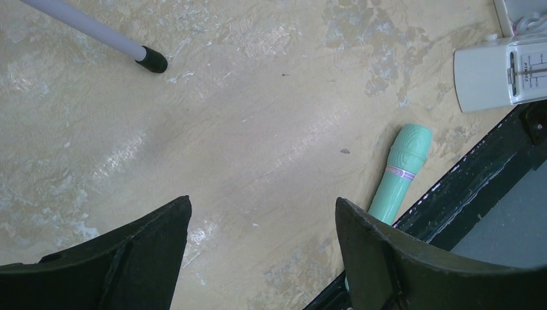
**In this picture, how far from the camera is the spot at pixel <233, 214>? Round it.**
about 32 cm

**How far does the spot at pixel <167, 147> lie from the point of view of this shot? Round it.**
about 29 cm

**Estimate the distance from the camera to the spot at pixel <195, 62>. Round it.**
about 29 cm

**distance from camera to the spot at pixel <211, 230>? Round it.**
about 32 cm

